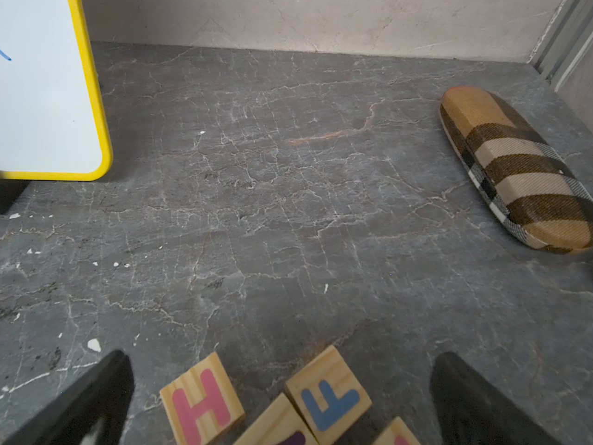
Input: how far left right up down to get on the block at (200, 399)
Reply in plain English.
Output: Go 41 millimetres left and 59 millimetres down.
Input: How far forward, along the gripper's axis, is the block at (200, 399) from the tips of the jaws? Reply in plain English.
Output: 25 millimetres ahead.
